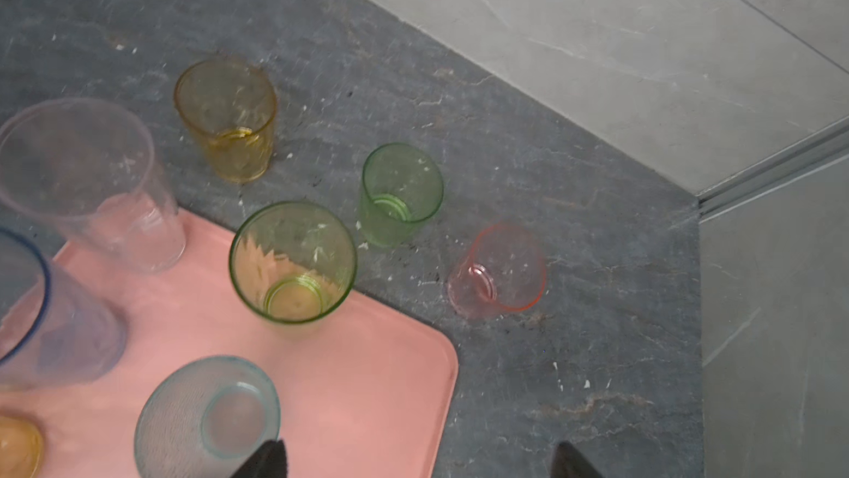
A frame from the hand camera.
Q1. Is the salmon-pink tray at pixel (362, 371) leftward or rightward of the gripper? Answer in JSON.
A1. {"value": "left"}

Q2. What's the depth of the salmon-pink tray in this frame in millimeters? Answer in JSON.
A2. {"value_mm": 372}

